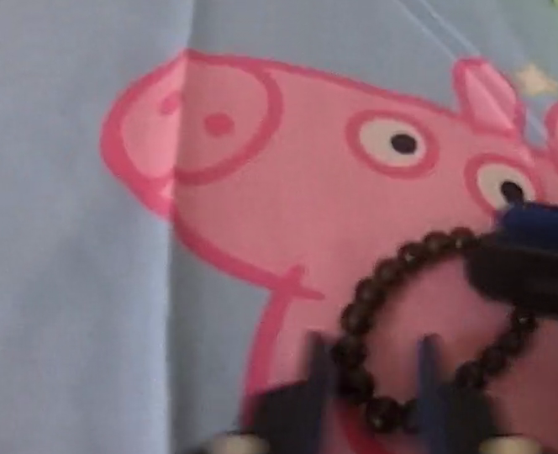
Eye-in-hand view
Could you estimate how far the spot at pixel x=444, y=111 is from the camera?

Estimated at 198 millimeters.

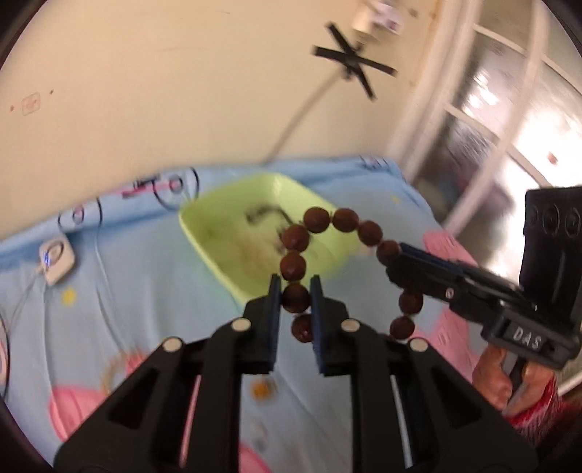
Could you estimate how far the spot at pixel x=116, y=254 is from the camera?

Estimated at 217 millimeters.

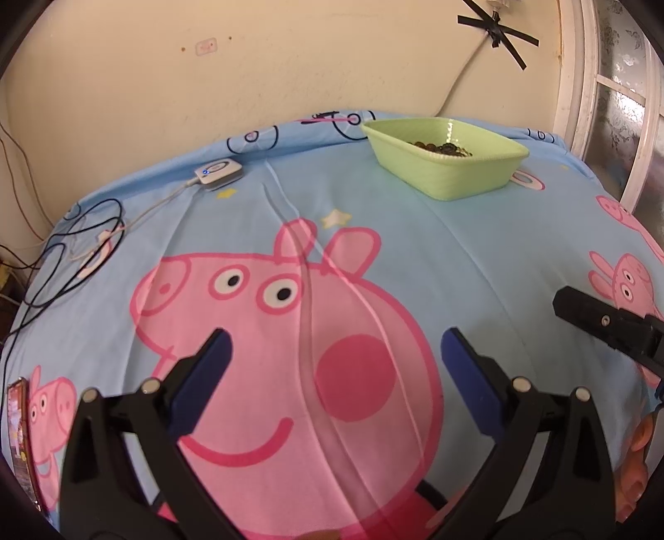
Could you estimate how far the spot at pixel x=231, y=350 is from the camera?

Estimated at 102 millimeters.

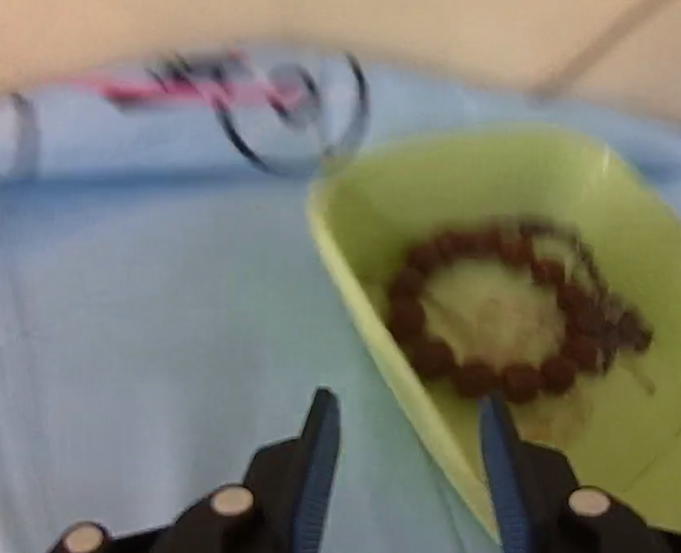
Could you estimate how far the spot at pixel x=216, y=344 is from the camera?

Estimated at 180 millimeters.

